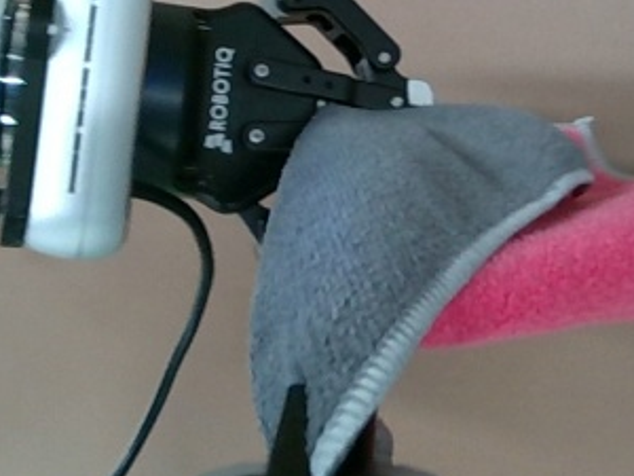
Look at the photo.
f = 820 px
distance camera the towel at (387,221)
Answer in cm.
Roughly 18.9 centimeters from the viewpoint.

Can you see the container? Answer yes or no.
no

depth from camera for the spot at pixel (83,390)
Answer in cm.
Depth: 90.0 centimeters.

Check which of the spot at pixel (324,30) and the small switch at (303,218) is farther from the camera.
I don't see a small switch.

